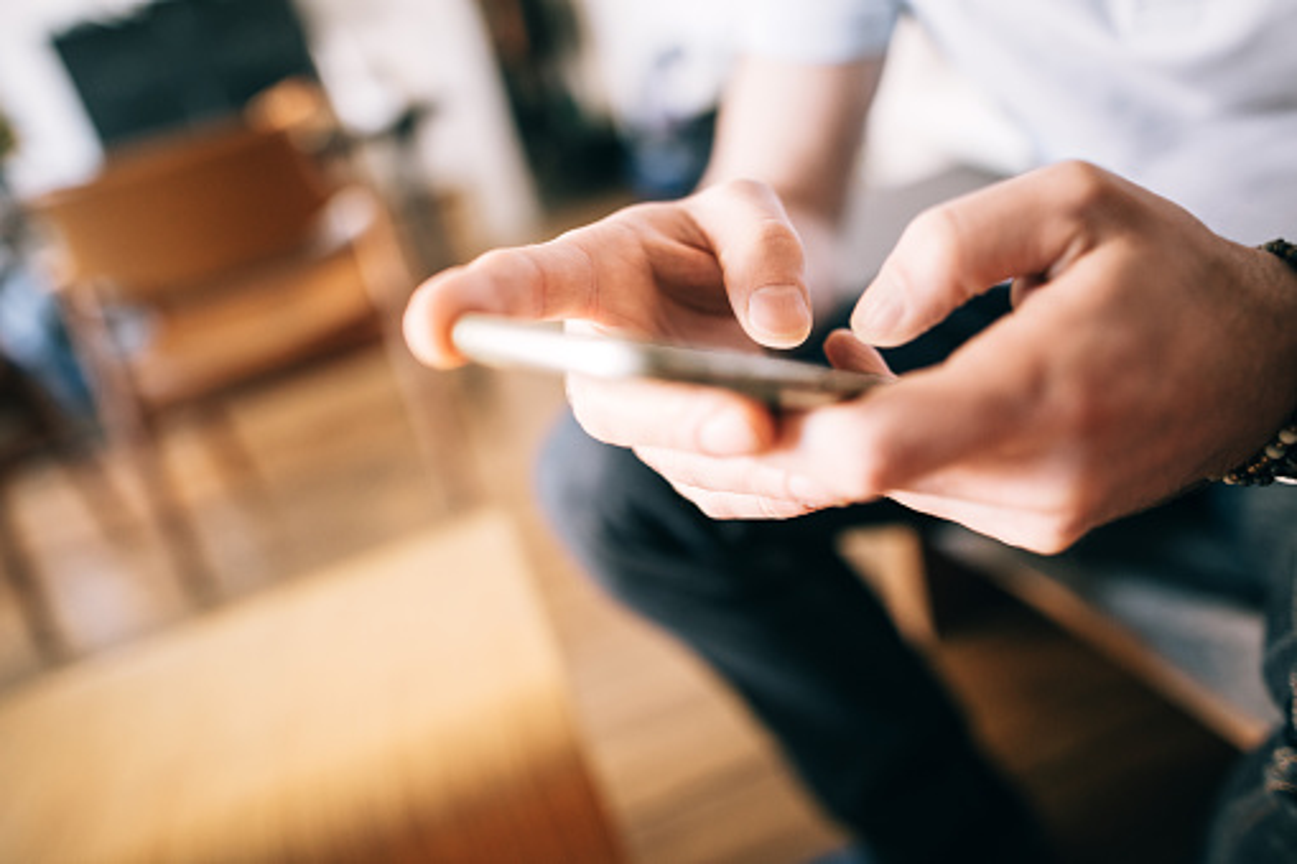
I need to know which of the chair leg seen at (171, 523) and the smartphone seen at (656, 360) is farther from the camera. The chair leg
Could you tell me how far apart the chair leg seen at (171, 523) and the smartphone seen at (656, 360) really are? 57.7 in
